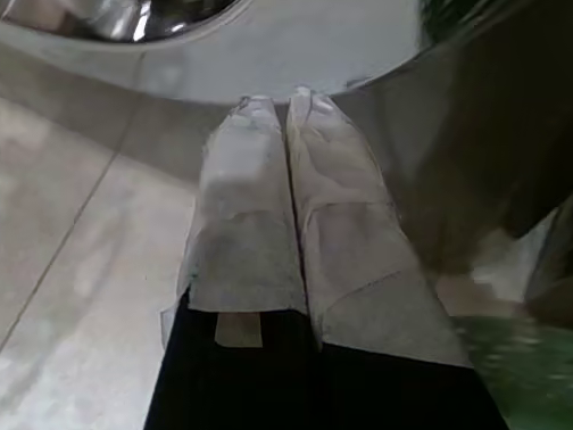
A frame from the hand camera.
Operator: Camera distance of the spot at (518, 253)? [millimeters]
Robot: Approximately 714mm.
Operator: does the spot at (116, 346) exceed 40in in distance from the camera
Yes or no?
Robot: no
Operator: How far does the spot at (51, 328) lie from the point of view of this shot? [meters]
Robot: Roughly 0.735m from the viewpoint.
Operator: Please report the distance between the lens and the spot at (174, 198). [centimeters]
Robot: It's roughly 77.0cm from the lens.
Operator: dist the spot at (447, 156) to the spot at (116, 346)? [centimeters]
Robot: Around 44.2cm.
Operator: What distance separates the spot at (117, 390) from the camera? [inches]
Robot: 28.2in from the camera.
